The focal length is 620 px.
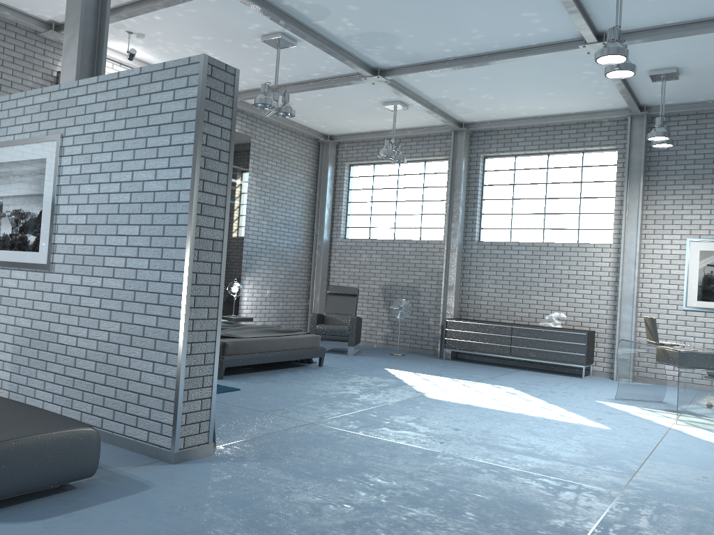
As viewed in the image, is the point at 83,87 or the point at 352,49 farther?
the point at 352,49

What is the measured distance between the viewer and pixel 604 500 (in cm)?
358

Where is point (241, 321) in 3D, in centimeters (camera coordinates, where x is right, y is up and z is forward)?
(-180, -84, 965)

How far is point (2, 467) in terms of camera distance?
2.83 metres

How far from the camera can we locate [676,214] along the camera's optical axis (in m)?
8.87

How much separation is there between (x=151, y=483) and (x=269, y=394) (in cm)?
279

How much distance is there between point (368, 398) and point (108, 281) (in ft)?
9.90

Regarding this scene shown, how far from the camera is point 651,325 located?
6761mm

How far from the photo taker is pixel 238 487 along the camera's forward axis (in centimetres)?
339

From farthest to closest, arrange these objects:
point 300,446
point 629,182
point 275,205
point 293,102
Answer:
1. point 275,205
2. point 293,102
3. point 629,182
4. point 300,446

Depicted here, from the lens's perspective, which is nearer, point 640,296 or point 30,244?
point 30,244

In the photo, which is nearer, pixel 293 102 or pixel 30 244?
pixel 30 244

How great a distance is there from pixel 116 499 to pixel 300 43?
5847 mm

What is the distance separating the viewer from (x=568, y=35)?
672cm

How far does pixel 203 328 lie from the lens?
3872mm

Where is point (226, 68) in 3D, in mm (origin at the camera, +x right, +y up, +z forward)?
(-833, 1269, 3941)

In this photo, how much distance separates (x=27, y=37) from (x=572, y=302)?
27.2ft

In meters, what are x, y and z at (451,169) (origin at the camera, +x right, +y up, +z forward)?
(1.61, 1.67, 10.53)

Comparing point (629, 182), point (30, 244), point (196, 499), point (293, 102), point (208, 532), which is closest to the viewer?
point (208, 532)

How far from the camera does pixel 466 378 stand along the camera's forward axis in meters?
8.17

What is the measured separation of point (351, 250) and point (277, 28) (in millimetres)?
5478

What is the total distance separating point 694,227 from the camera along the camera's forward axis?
8.74 metres

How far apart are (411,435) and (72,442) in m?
2.56
